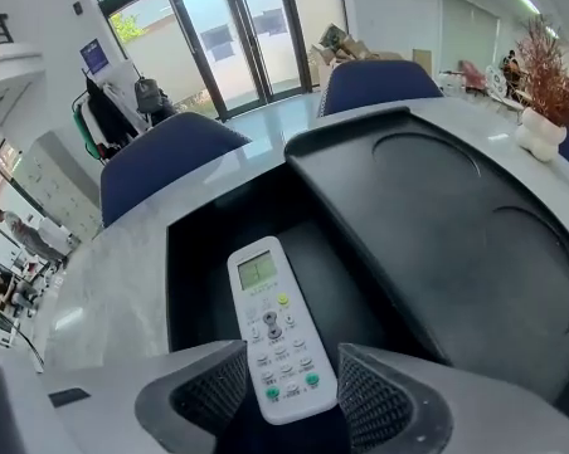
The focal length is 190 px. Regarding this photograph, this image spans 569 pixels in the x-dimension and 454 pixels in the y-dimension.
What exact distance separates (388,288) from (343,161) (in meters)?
0.097

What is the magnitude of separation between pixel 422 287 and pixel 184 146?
473mm

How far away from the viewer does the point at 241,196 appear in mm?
171

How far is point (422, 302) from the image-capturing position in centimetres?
6.6

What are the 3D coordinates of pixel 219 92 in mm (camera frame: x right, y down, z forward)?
(-998, -2126, 2638)

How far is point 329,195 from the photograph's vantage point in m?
0.117

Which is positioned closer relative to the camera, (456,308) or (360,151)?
(456,308)

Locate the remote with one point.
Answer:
(277, 332)

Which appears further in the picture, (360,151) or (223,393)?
(360,151)

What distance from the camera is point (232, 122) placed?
9.640ft

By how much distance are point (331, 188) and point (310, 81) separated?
3.613 meters

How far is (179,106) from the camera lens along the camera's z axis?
8.523ft

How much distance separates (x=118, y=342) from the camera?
145mm

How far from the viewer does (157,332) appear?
0.146m

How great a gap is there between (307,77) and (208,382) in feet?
12.162

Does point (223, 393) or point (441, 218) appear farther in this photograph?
point (441, 218)

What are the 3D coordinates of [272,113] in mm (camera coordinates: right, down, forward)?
(-185, -1753, 2771)

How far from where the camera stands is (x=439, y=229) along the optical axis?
8.5 cm
